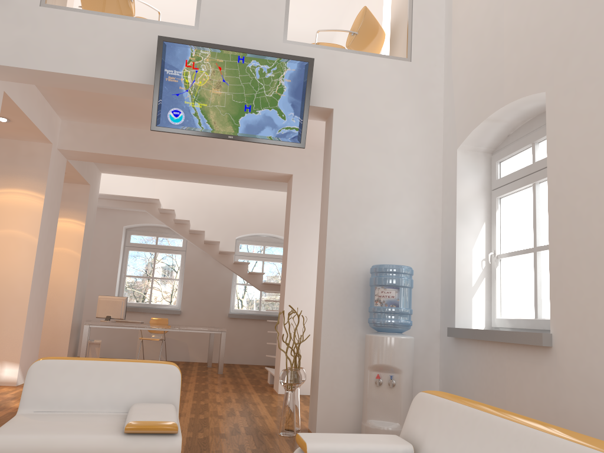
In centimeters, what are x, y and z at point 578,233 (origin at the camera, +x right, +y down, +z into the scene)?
(165, 4, 312)

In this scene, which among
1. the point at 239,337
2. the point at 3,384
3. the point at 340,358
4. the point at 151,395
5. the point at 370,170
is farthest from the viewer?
the point at 239,337

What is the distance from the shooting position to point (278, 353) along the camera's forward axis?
718 centimetres

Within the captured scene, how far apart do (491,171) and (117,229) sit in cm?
806

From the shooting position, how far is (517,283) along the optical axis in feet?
15.5

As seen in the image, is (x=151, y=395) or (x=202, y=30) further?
(x=202, y=30)

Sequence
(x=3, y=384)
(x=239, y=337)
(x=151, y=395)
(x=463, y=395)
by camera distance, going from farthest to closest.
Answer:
1. (x=239, y=337)
2. (x=3, y=384)
3. (x=463, y=395)
4. (x=151, y=395)

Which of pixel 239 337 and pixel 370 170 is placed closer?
pixel 370 170

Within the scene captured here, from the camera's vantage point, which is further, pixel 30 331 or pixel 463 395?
pixel 30 331

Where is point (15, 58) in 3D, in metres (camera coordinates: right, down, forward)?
(-2.50, -1.47, 4.56)

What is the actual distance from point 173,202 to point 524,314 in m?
7.93

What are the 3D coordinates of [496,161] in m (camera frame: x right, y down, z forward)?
(1.77, -0.59, 4.76)

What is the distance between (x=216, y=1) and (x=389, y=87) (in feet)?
6.08

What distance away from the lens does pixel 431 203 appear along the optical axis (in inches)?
198

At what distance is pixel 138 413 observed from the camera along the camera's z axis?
2.84 meters

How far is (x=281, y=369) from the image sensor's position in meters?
6.94

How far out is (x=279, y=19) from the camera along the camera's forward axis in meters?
5.07

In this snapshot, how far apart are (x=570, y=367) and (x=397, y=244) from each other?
2.06m

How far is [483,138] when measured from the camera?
4673 millimetres

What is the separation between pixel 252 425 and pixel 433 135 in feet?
10.7

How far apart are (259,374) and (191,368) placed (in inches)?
49.3

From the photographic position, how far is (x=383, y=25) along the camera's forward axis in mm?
5280

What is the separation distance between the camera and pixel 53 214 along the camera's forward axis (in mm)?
6984
